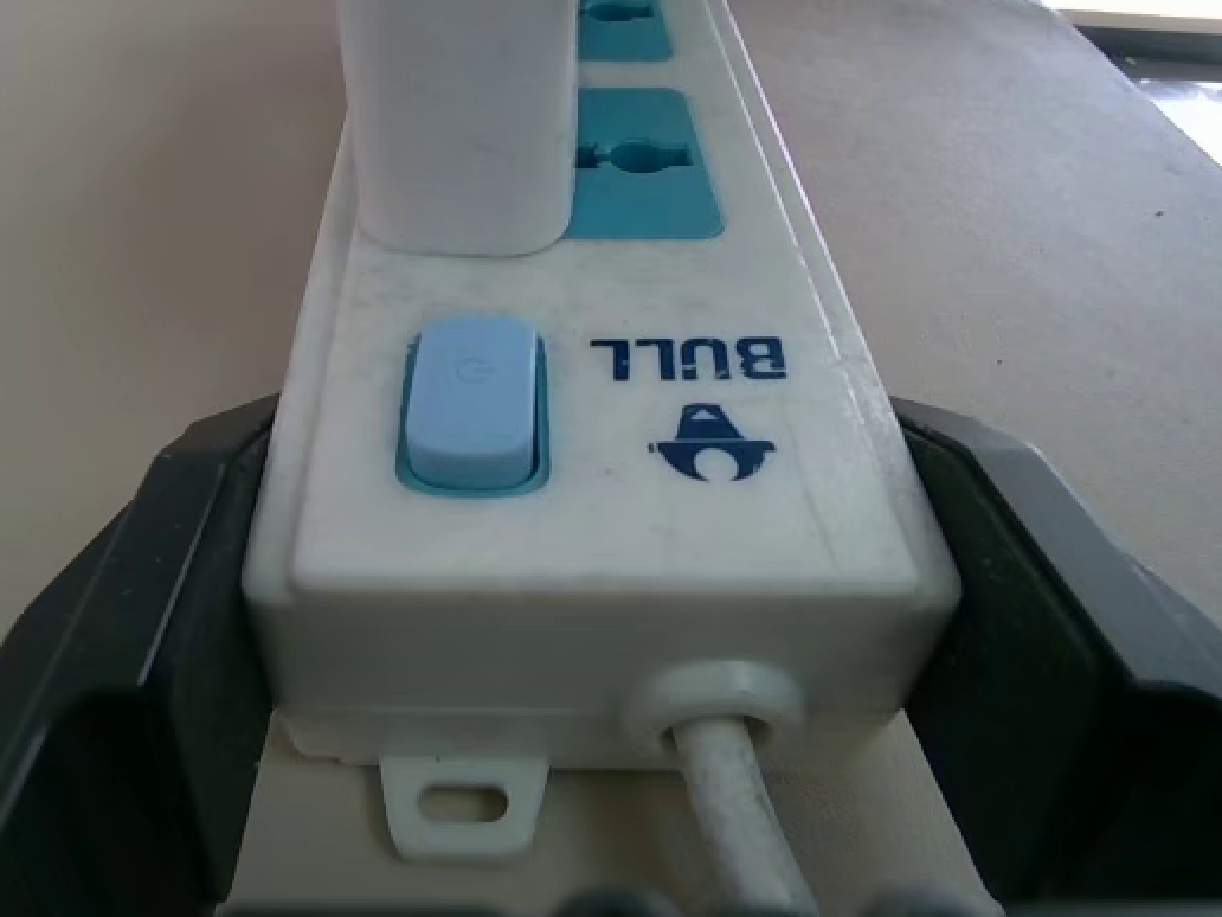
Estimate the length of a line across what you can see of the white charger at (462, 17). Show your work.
Real span ≈ 2.2 cm
Opposite edges: (337, 17), (574, 17)
Apparent span = 574 − 337 = 237 px
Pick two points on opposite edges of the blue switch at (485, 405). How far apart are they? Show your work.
Real span ≈ 1.2 cm
Opposite edges: (403, 405), (541, 405)
Apparent span = 541 − 403 = 138 px
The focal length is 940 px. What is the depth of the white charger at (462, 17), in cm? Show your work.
Depth = focal length × real span / apparent span = 940 × 2.2 / 237 = 8.7 cm
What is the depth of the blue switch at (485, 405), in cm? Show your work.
Depth = focal length × real span / apparent span = 940 × 1.2 / 138 = 8.2 cm
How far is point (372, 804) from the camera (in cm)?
8.9
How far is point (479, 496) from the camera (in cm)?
7.8
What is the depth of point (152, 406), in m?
0.120
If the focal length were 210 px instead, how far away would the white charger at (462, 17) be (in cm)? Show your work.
Depth = focal length × real span / apparent span = 210 × 2.2 / 237 = 1.9 cm
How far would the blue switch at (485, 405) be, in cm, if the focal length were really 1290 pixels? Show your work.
Depth = focal length × real span / apparent span = 1290 × 1.2 / 138 = 11.2 cm
